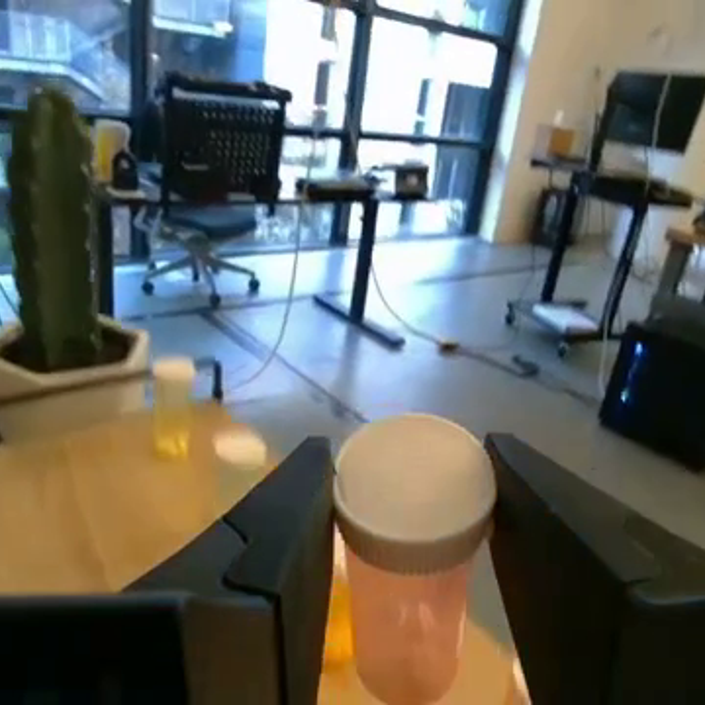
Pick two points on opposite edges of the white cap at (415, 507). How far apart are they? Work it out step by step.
True size ≈ 2.5 cm
Opposite edges: (415, 416), (415, 572)
Size in pixels = 572 − 416 = 156 px
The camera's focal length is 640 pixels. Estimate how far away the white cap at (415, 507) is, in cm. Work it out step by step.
Distance from the camera = focal length × true size ÷ size in pixels = 640 × 2.5 ÷ 156 = 10.3 cm
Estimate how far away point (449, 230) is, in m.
5.467
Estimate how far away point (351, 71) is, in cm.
434.2
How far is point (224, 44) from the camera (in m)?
3.793
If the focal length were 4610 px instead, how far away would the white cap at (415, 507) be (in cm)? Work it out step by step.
Distance from the camera = focal length × true size ÷ size in pixels = 4610 × 2.5 ÷ 156 = 73.9 cm
